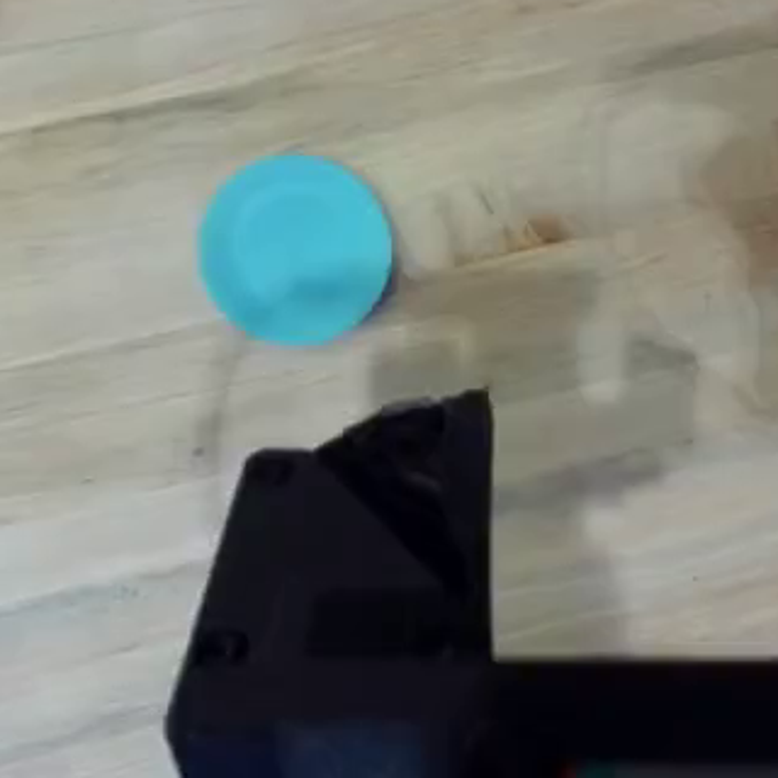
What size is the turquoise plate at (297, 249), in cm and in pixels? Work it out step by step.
Actual size ≈ 11.9 cm
Edges: (198, 249), (395, 249)
Apparent size = 395 − 198 = 197 px
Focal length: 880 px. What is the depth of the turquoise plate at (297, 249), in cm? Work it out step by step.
Distance from the camera = focal length × actual size ÷ apparent size = 880 × 11.9 ÷ 197 = 53.2 cm
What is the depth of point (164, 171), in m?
0.538
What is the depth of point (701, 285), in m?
0.560
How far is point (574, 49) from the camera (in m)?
0.554
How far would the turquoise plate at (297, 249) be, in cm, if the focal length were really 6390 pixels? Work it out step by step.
Distance from the camera = focal length × actual size ÷ apparent size = 6390 × 11.9 ÷ 197 = 386.0 cm
